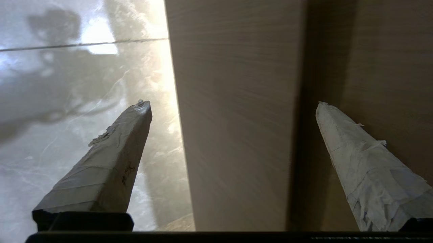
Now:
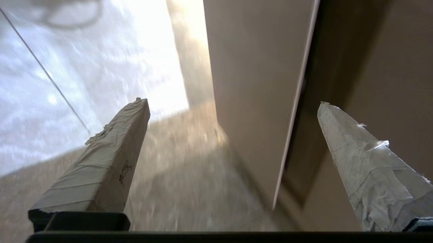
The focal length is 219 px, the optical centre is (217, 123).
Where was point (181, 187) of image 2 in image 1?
out of view
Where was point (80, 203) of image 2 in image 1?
on the gripper
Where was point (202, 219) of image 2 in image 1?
out of view
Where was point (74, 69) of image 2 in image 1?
[16, 199]
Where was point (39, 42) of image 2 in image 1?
out of view
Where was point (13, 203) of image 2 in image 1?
out of view
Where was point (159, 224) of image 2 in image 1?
out of view
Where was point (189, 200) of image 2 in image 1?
out of view
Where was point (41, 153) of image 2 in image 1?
out of view
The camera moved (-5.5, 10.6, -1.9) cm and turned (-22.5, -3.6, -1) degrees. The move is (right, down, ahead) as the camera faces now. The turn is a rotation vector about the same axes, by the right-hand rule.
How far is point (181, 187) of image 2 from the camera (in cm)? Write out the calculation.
Match in image 1: out of view, so can't triangulate
Estimated depth ≈ 59.6 cm
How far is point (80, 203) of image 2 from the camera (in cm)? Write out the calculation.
Match in image 1: it moves with the camera, so can't triangulate
Estimated depth ≈ 6.3 cm
